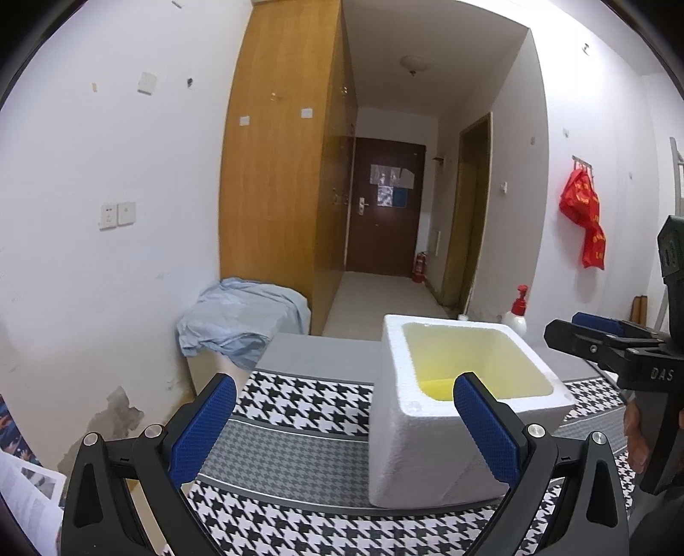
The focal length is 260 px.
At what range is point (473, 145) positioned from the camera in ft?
7.335

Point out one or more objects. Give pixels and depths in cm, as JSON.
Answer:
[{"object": "houndstooth table cloth", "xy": [299, 402], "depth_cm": 38.6}, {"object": "white foam box", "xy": [427, 448], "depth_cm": 17.2}]

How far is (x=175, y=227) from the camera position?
0.988 m

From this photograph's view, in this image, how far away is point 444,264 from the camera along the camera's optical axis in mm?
2895

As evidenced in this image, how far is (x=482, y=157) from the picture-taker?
206.9cm

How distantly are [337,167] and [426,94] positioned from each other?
186.9 cm

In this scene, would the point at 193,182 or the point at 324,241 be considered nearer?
the point at 193,182

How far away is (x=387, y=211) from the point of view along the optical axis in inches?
145.27

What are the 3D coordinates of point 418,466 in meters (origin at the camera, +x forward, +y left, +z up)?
(0.181, -0.062, -0.141)

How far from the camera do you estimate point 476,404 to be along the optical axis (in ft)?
0.286

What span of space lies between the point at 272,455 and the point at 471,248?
263.9 cm

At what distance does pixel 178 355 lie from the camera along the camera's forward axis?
1108 mm

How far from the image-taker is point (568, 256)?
1.151 metres

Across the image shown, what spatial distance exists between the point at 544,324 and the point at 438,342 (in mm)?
1526

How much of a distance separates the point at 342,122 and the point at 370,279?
2.230 m

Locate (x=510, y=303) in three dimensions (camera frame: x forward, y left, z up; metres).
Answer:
(1.492, -1.098, -0.035)

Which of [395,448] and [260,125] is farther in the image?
[260,125]

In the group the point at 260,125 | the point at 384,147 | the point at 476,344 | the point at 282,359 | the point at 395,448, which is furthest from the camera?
the point at 384,147
